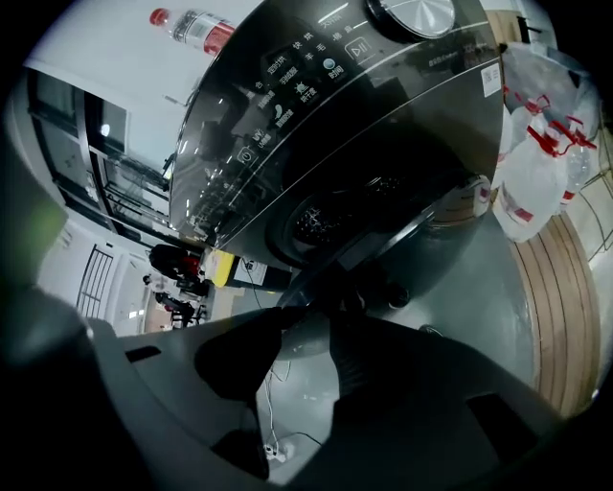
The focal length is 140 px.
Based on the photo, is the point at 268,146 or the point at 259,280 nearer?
the point at 268,146

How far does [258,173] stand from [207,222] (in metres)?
0.161

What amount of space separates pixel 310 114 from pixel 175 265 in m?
3.257

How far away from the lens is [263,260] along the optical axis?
0.404 meters

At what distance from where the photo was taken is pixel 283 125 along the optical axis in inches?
4.48

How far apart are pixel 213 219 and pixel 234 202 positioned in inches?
2.78

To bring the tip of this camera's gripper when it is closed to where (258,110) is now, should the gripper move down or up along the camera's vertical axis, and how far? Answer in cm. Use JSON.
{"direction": "up", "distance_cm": 16.8}

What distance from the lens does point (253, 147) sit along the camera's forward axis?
5.18 inches

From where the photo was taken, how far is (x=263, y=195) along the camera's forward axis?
7.70 inches

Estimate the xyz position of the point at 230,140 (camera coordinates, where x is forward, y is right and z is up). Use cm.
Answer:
(12.1, -7.9, 10.3)

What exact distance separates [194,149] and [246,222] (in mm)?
146

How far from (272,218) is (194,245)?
10.796 feet

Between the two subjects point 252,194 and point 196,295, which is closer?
point 252,194

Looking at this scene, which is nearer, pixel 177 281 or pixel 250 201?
pixel 250 201

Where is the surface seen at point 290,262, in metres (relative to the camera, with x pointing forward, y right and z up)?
(0.429, -0.048, -0.064)

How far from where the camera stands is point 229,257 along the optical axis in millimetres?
838

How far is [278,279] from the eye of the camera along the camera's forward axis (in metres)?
1.095

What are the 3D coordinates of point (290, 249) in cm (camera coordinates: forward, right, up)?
(36.6, -4.1, -2.3)

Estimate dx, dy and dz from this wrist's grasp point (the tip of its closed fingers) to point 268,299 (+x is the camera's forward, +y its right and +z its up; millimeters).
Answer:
(1169, -349, -495)

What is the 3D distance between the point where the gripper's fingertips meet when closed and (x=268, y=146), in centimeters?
15.7

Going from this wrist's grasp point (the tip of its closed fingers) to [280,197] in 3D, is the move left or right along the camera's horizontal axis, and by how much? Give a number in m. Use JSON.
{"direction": "left", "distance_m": 0.031}

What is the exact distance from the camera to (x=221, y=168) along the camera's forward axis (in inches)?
5.92

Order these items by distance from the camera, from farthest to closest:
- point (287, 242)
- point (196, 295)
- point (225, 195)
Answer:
point (196, 295), point (287, 242), point (225, 195)

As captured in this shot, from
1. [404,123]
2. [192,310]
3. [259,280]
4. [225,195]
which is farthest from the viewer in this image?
[192,310]

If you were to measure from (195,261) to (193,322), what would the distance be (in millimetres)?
1555

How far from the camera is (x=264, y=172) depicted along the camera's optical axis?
0.532 ft

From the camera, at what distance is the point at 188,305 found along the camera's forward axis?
2.664 metres
